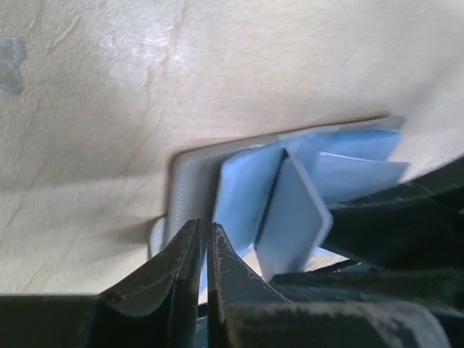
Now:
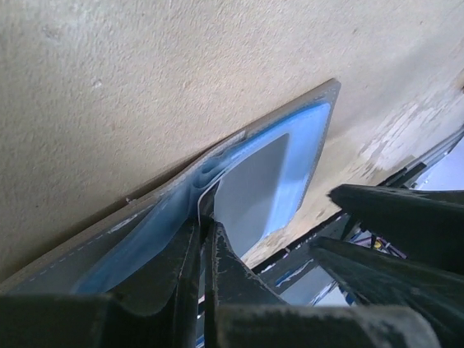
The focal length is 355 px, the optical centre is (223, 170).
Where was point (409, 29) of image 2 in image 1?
[440, 92]
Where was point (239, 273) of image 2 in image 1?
on the gripper
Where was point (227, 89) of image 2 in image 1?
[321, 92]
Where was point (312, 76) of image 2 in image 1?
[370, 104]
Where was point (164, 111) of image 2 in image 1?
[286, 93]
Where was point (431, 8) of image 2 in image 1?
[458, 82]
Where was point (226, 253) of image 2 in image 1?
on the gripper
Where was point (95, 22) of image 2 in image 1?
[279, 27]
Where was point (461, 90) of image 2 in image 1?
out of view
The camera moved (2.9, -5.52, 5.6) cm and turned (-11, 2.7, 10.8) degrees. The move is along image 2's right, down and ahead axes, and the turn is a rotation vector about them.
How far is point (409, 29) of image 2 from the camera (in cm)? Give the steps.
In image 1: (440, 92)
Lens distortion: small
Corrected for the turn = (440, 92) rotated by (11, -2.7, -10.8) degrees = (407, -21)
Disparity in y = -21 - 29 = -50 px
Pixels from centre = -21 - 170 = -191 px
Depth = (focal length * move down - pixels from centre * move ahead) / disparity = (355 * (-5.52) - (-191) * 5.6) / (-50) = (-1959.6 - (-1069.6)) / (-50) = -890 / (-50) = 17.8 cm
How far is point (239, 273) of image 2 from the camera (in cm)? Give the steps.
In image 1: it moves with the camera, so can't triangulate
Estimated depth ~ 9.0 cm
